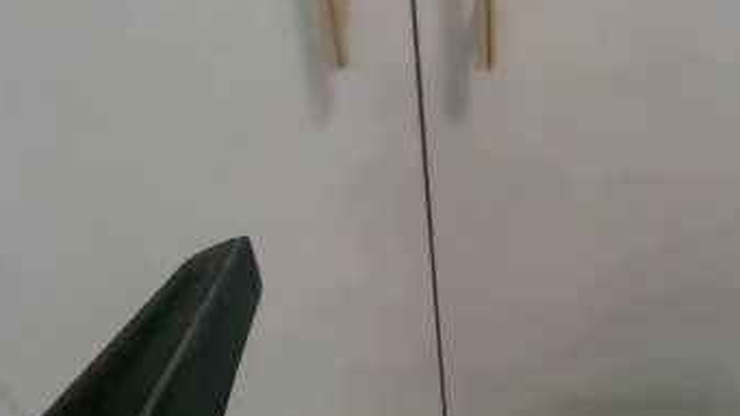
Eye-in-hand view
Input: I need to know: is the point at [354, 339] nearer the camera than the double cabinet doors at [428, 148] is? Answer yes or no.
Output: no
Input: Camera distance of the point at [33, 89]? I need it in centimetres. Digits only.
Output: 45.9
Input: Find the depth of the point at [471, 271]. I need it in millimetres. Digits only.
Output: 505
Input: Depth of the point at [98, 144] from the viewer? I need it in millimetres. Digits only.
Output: 478
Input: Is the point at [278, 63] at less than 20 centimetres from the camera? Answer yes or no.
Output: no
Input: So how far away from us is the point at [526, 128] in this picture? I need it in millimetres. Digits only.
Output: 425
